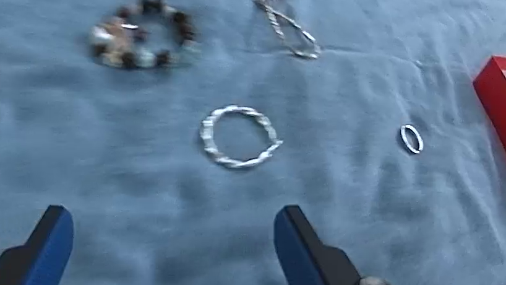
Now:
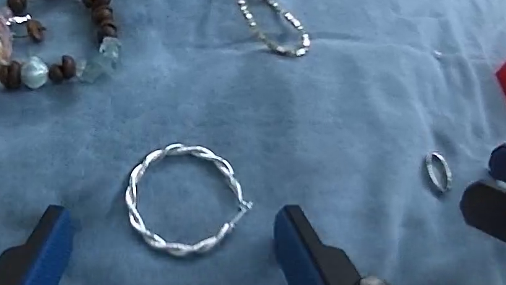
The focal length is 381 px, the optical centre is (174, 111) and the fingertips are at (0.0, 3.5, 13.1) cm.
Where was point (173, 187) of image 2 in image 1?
[231, 130]
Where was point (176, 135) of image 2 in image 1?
[234, 99]
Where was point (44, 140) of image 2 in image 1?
[151, 98]
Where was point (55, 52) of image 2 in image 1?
[155, 47]
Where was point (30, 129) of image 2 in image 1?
[140, 91]
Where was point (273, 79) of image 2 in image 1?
[295, 71]
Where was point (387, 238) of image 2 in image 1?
[369, 174]
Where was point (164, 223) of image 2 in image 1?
[226, 149]
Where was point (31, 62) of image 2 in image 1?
[142, 51]
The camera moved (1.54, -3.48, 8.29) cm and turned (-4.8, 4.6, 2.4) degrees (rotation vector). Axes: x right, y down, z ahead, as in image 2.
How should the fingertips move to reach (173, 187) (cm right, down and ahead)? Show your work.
Same point in image 1: (231, 130)
Lens distortion: small
Without the rotation = (231, 130) rotated by (4.8, -4.6, -2.4) degrees = (200, 96)
Disparity in y = 96 − 187 = -91 px
Pixels from centre = 96 − 111 = -15 px
Depth = (focal length × move down − pixels from centre × move ahead) ÷ disparity = (381 × (-3.48) − (-15) × 8.29) ÷ (-91) = (-1325.88 − (-124.35)) ÷ (-91) = -1201.53 ÷ (-91) = 13.2 cm
Right of the camera = (x − centre x) × depth ÷ focal length = (173 − 174) × 13.2 ÷ 381 = 0.0 cm
Down from the camera = (y − centre y) × depth ÷ focal length = (187 − 111) × 13.2 ÷ 381 = 2.6 cm
Offset = (right, down, depth) − fingertips = (0.0, 2.6, 13.2) − (0.0, 3.5, 13.1) = (0.0, -0.9, 0.1) cm
Between the fingers? yes
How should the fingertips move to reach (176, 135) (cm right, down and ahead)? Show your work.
Same point in image 1: (234, 99)
Lens distortion: small
Without the rotation = (234, 99) rotated by (4.8, -4.6, -2.4) degrees = (202, 65)
Disparity in y = 65 − 135 = -70 px
Pixels from centre = 65 − 111 = -46 px
Depth = (focal length × move down − pixels from centre × move ahead) ÷ disparity = (381 × (-3.48) − (-46) × 8.29) ÷ (-70) = (-1325.88 − (-381.34)) ÷ (-70) = -944.54 ÷ (-70) = 13.5 cm
Right of the camera = (x − centre x) × depth ÷ focal length = (176 − 174) × 13.5 ÷ 381 = 0.1 cm
Down from the camera = (y − centre y) × depth ÷ focal length = (135 − 111) × 13.5 ÷ 381 = 0.9 cm
Offset = (right, down, depth) − fingertips = (0.1, 0.9, 13.5) − (0.0, 3.5, 13.1) = (0.1, -2.6, 0.4) cm
Between the fingers? no
